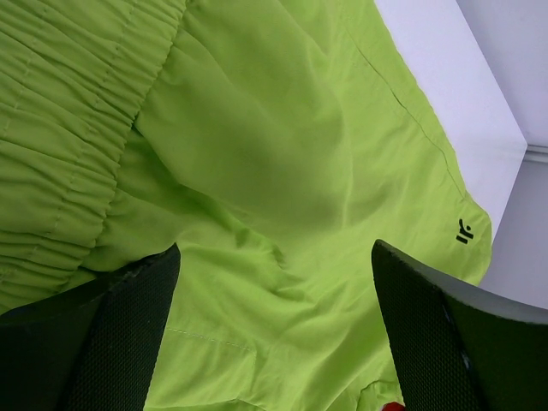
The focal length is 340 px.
**depth from camera for the spot at (406,378)
[mm] A rough figure will do.**
106

**Length of the straight line joining the dark hem logo at (465,229) and the spot at (443,135) (mm)? A rough figure will do.**
174

**From where this photo was taken, how far away is the spot at (278,271) (mm)? A rough figure will do.**
187

